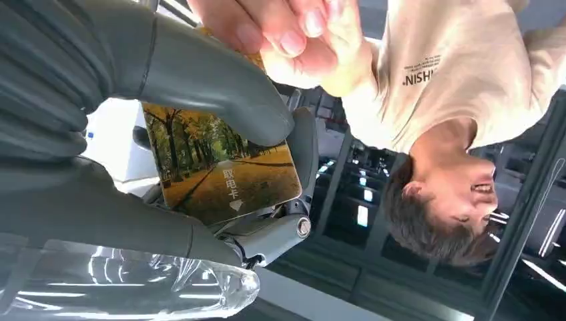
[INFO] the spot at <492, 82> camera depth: 61 centimetres
